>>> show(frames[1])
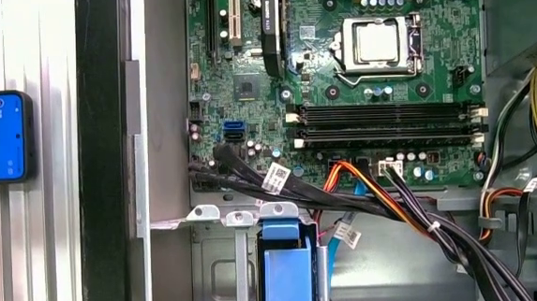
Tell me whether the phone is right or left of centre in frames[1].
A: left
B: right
A
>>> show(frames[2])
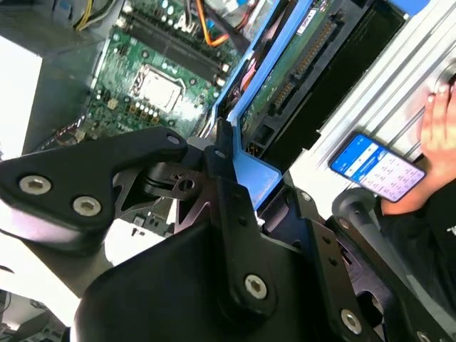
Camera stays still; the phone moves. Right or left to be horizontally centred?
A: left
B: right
A
